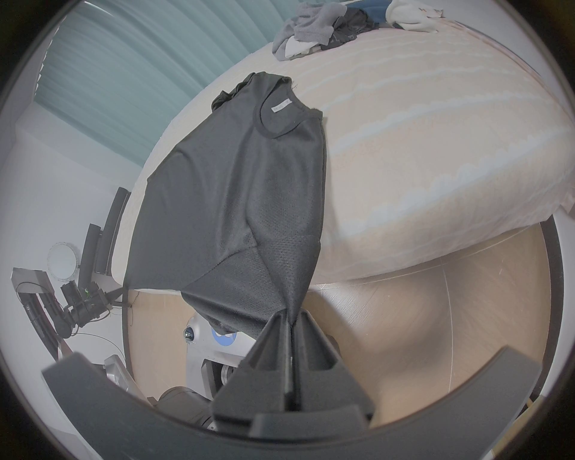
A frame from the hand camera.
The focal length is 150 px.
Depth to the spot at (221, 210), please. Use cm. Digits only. 17.7
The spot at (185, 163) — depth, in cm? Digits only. 26.1
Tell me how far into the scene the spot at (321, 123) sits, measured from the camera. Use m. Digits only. 0.145
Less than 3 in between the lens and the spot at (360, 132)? No.
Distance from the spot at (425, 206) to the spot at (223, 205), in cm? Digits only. 20.1
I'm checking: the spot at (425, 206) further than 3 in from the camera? Yes.
